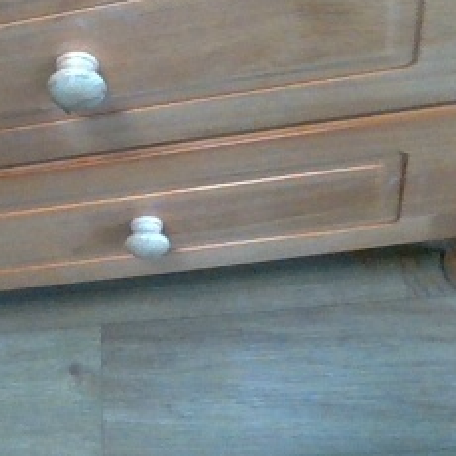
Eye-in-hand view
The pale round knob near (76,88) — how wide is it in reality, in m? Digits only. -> 0.023
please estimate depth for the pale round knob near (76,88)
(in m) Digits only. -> 0.321
